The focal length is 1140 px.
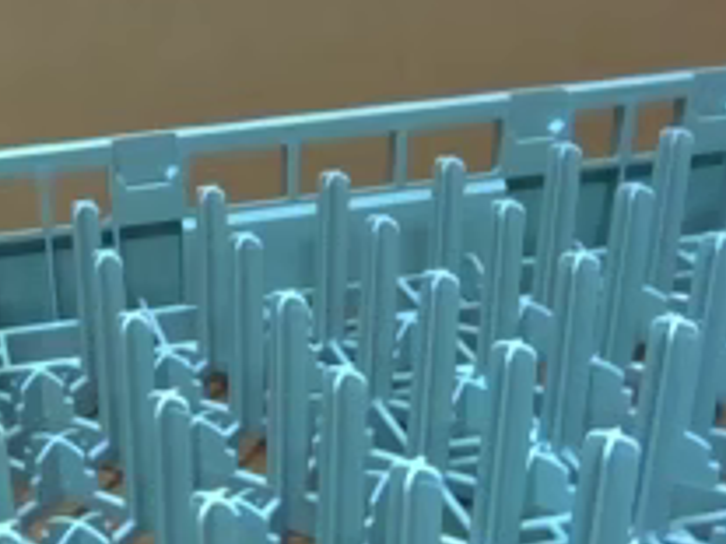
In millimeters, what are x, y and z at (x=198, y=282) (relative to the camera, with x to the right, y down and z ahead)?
(-74, 5, 505)

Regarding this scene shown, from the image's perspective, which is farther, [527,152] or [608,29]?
[608,29]

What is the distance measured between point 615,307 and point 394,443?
0.429ft

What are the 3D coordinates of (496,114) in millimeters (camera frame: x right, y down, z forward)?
(58, -72, 558)

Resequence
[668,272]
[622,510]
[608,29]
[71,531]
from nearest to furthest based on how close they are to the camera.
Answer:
[622,510] → [71,531] → [668,272] → [608,29]

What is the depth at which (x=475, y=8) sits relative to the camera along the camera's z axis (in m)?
0.639

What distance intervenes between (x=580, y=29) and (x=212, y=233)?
27.1 centimetres

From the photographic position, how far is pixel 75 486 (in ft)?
1.377

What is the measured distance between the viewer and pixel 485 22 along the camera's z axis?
64.5 centimetres

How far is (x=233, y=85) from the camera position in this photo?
0.613 metres

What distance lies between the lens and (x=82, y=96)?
1.931 feet

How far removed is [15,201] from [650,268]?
11.52 inches

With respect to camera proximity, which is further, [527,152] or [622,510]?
[527,152]

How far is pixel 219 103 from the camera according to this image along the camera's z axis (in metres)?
0.615

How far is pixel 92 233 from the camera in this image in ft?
1.626

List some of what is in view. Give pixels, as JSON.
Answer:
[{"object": "rack", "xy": [450, 496]}]

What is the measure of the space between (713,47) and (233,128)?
0.309 metres

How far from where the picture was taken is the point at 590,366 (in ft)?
1.465
